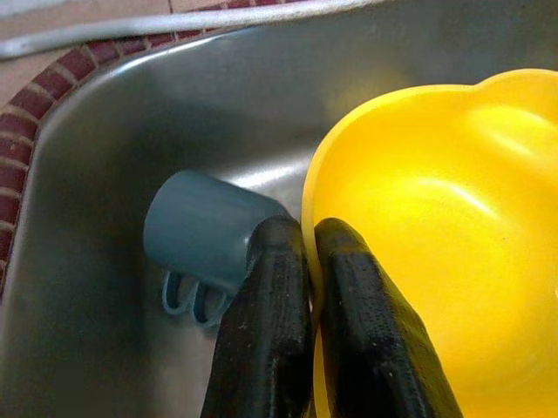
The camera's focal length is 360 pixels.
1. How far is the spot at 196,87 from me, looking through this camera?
The depth is 25.7 cm.
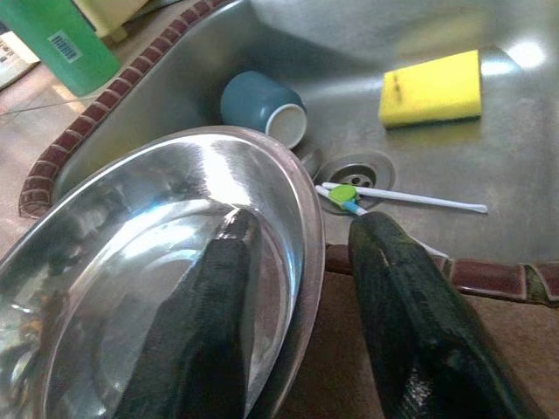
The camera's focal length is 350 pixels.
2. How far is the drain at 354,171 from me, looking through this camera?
The depth is 37.8 cm.
